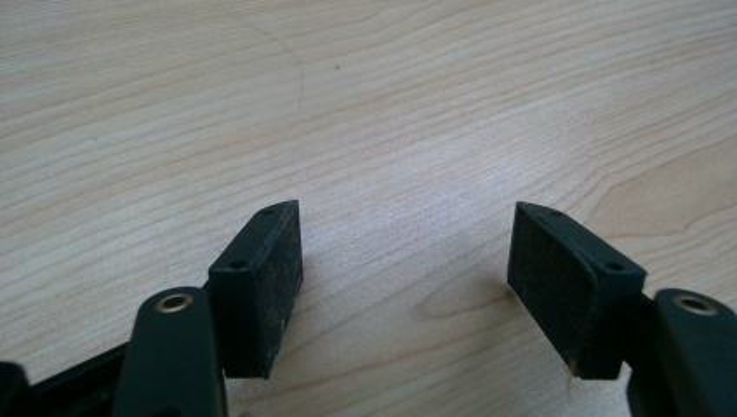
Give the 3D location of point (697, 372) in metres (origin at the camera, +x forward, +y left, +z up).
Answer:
(0.051, -0.045, -0.022)

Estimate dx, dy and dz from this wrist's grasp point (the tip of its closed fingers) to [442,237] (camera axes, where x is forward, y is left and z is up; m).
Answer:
(0.031, -0.019, -0.003)

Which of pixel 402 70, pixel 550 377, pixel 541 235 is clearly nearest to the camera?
pixel 541 235

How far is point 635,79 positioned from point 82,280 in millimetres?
254

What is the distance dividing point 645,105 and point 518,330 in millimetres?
134

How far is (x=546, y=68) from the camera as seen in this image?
0.187 meters

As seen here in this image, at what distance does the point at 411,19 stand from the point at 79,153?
16.2 cm

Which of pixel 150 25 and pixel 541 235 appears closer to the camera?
pixel 541 235

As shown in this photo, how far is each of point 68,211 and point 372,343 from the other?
11.6cm

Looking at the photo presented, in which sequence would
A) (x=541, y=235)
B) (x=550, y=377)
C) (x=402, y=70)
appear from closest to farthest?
1. (x=541, y=235)
2. (x=550, y=377)
3. (x=402, y=70)

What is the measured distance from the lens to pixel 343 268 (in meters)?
0.135

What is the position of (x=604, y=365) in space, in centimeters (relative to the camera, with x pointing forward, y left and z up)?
(7.5, -4.7, -3.2)

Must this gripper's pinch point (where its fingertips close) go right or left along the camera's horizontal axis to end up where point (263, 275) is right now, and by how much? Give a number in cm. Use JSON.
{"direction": "left", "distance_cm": 3.0}

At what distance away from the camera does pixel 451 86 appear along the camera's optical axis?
178 mm

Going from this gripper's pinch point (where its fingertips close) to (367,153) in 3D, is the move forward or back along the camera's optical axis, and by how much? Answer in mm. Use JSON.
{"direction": "forward", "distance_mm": 44}

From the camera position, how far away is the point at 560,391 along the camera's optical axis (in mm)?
125

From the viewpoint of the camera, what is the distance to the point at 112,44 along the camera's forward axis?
17.0 centimetres

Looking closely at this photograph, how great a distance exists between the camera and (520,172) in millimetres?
160

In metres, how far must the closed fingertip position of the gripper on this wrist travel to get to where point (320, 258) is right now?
0.036

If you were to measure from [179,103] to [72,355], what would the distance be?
101mm

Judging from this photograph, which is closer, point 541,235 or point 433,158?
point 541,235

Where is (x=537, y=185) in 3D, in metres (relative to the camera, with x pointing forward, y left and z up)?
(0.158, -0.071, 0.010)

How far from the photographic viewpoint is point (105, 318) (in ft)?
0.391

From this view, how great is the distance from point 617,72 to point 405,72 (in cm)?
10.9

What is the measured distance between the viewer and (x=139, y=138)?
14.6 centimetres

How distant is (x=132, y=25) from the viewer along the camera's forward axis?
0.179 m
